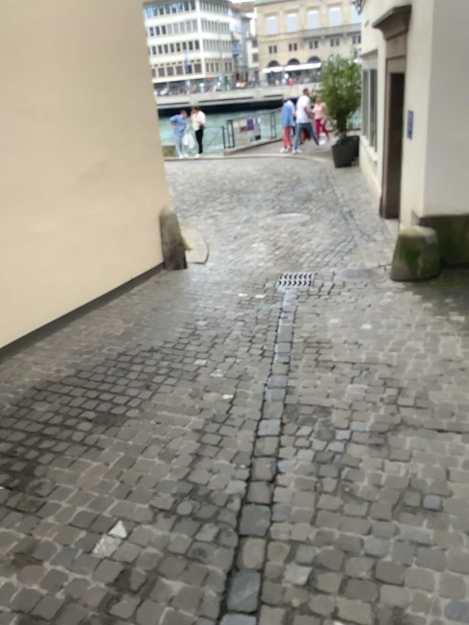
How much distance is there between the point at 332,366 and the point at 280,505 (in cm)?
138

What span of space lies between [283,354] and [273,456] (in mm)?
1201

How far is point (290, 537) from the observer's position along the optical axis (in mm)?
2049

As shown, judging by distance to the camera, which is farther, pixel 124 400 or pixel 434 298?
pixel 434 298

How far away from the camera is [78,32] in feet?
14.2

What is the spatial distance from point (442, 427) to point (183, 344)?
1986 mm

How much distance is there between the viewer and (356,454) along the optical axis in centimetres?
251

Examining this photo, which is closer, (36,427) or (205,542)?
(205,542)

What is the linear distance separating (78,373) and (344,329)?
2002mm

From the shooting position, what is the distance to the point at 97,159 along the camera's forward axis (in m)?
4.71

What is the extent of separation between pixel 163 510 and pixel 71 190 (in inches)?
119

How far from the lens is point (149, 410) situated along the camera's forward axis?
10.0 ft

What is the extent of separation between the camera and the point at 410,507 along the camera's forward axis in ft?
6.94

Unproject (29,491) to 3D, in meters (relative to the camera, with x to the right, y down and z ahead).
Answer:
(-0.96, 0.87, 2.41)

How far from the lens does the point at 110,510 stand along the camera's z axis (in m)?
2.25

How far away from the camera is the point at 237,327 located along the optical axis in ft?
13.8

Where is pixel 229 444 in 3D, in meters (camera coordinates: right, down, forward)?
(-0.02, 0.73, 2.69)

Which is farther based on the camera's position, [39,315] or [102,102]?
[102,102]

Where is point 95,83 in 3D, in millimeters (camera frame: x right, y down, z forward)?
(-1253, -2021, 4652)

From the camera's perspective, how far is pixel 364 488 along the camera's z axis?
226 centimetres

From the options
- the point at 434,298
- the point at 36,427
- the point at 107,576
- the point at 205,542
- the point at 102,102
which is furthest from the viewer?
the point at 102,102

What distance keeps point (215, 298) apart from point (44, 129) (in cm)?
205

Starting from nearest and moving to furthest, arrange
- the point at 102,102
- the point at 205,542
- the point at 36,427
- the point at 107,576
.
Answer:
1. the point at 107,576
2. the point at 205,542
3. the point at 36,427
4. the point at 102,102
